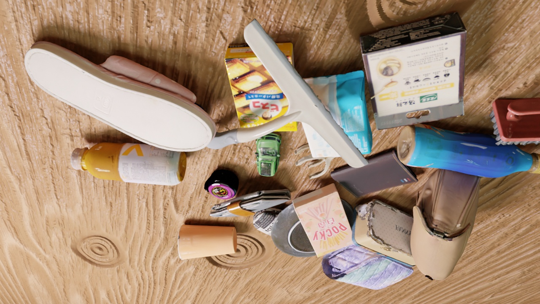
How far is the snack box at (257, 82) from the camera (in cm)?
54.2
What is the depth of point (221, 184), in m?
0.703
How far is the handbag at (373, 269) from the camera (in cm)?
85.9
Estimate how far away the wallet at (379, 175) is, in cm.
68.5
